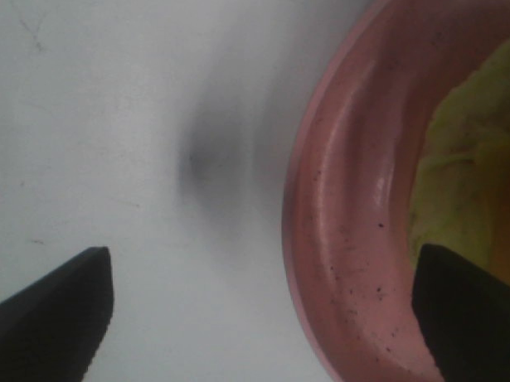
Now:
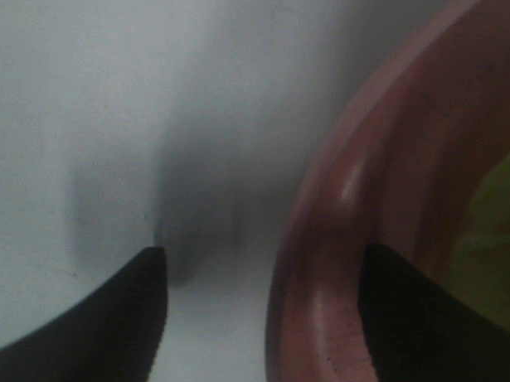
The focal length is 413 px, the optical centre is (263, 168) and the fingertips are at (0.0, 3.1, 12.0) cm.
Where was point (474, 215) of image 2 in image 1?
[430, 140]
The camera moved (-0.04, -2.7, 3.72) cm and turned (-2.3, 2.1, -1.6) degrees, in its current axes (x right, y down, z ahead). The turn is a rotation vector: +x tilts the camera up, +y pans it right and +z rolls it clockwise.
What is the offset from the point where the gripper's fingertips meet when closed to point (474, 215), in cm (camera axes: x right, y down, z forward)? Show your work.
Match in image 1: (430, 140)
Lens distortion: small
With the camera's turn undone = (430, 140) rotated by (2.3, -2.1, 1.6) degrees = (414, 128)
Shift in y = 128 − 215 = -87 px
Pixels from centre = 128 − 168 = -40 px
Depth = (focal length × move down − pixels from centre × move ahead) / shift = (413 × (-2.7) − (-40) × 3.72) / (-87) = (-1115.1 − (-148.8)) / (-87) = -966.3 / (-87) = 11.1 cm
Right of the camera = (x − centre x) × depth / focal length = (474 − 263) × 11.1 / 413 = 5.7 cm
Down from the camera = (y − centre y) × depth / focal length = (215 − 168) × 11.1 / 413 = 1.3 cm
From the fingertips = (right, down, depth) − fingertips = (5.7, 1.3, 11.1) − (0.0, 3.1, 12.0) = (5.7, -1.8, -0.9) cm
If I closed now, would that point be between the fingertips? no
